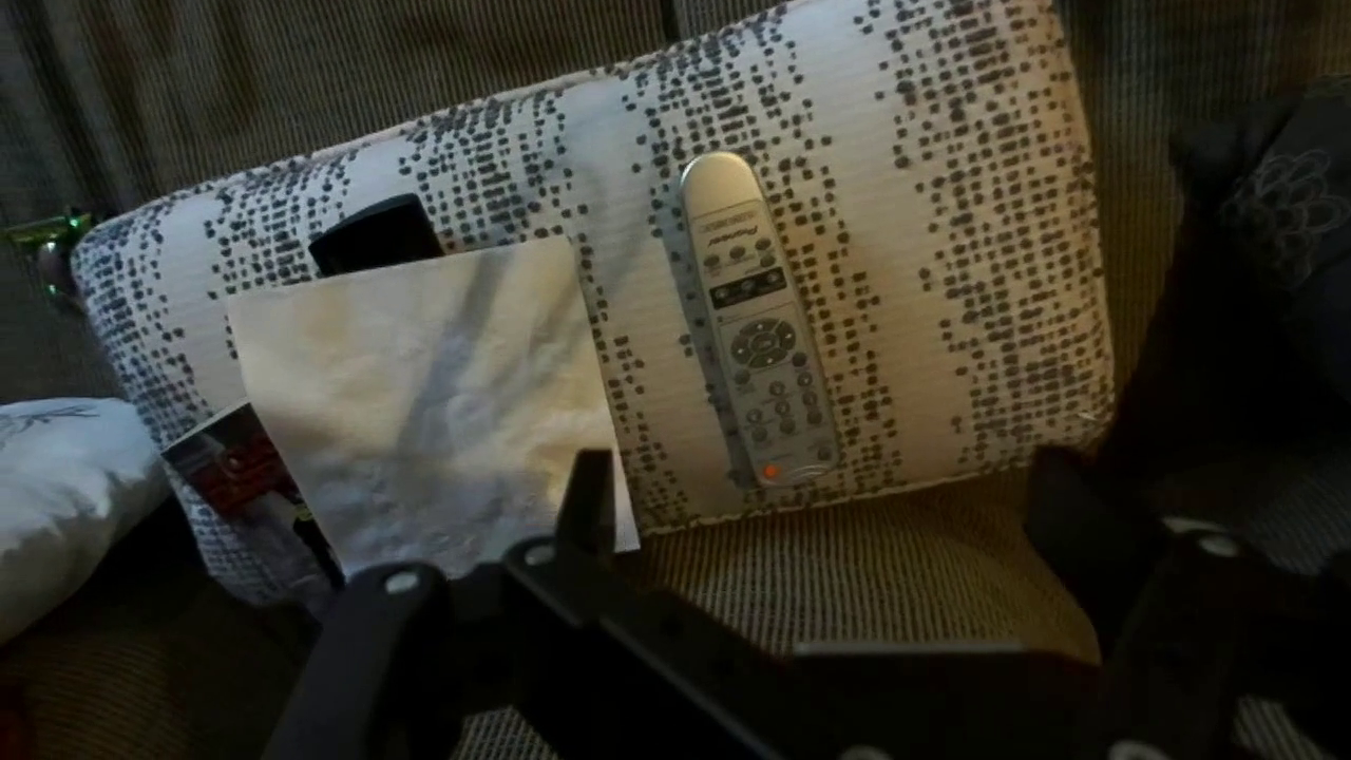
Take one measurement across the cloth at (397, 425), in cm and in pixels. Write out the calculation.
Real size ~ 16.4 cm
Edge pixels: (277, 451), (601, 381)
Size in the image = sqrt((601 - 277)**2 + (451 - 381)**2) = 331 px
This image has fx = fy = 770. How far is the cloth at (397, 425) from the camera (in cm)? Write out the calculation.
Distance from the camera = focal length * real size / size in the image = 770 * 16.4 / 331 = 38.2 cm
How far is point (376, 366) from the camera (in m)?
0.372
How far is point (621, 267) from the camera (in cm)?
37.0
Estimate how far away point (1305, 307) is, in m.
0.428
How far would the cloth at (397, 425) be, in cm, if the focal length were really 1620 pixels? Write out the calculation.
Distance from the camera = focal length * real size / size in the image = 1620 * 16.4 / 331 = 80.3 cm
